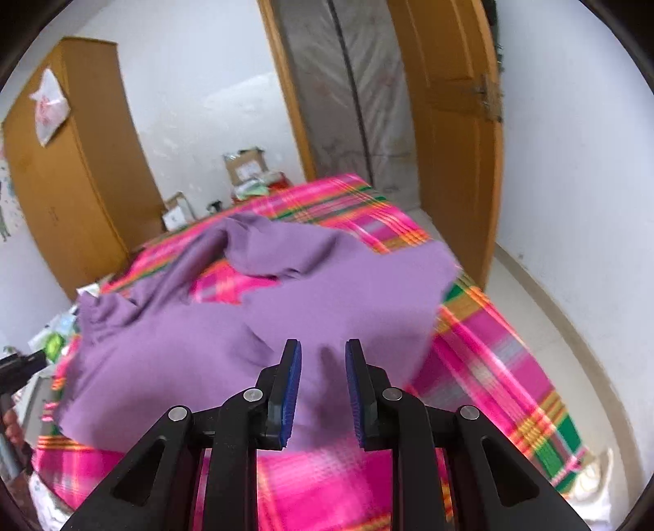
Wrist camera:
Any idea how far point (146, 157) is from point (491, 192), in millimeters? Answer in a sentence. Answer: The estimated distance from point (491, 192) to point (146, 157) is 1898 millimeters.
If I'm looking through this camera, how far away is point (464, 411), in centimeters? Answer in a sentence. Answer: Looking through the camera, point (464, 411) is about 6.3 centimeters away.
